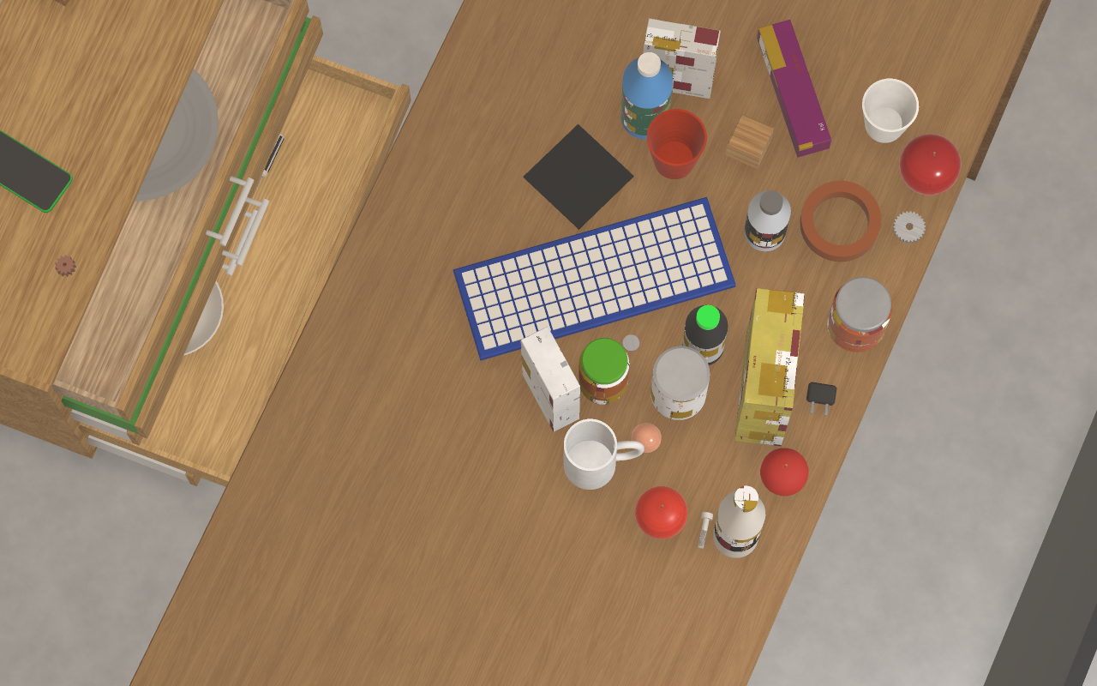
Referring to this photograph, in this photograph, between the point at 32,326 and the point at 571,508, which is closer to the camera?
the point at 571,508

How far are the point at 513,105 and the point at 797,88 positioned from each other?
388 mm

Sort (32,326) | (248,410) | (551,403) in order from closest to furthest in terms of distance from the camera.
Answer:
(551,403), (32,326), (248,410)

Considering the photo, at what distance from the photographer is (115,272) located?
4.562 m

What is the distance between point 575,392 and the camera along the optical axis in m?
3.783

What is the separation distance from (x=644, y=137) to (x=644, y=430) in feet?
1.376

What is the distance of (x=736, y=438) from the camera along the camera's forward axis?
3.909m

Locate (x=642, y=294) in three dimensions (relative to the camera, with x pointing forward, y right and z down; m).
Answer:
(3.960, 0.126, -0.065)

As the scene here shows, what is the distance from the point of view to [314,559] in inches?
152.87

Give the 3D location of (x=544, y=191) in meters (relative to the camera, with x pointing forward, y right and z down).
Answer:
(4.013, -0.005, -0.205)

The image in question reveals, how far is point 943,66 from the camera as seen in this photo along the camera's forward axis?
159.96 inches

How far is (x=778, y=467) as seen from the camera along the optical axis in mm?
3854

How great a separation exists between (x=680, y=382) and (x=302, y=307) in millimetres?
1140

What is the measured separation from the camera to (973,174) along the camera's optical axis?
494.5 cm

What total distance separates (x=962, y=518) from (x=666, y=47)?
4.103ft

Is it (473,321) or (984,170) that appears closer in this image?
(473,321)

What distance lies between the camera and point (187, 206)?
4.590 metres

